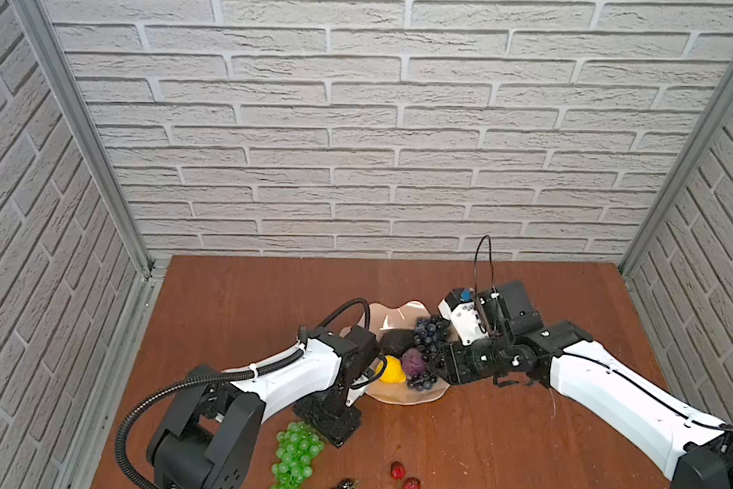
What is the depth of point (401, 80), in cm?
93.5
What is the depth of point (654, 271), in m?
1.19
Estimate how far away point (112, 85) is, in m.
0.94
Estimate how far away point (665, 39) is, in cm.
88.4
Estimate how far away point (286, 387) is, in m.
0.60
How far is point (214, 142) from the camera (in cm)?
103.4
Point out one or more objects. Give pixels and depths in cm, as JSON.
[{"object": "purple fake fig", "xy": [413, 361], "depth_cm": 100.1}]
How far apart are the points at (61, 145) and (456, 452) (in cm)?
92.9
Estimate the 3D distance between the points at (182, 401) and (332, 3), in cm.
68.7
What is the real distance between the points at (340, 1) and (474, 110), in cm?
31.8
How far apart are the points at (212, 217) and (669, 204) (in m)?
1.03
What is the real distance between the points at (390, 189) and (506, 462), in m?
0.62
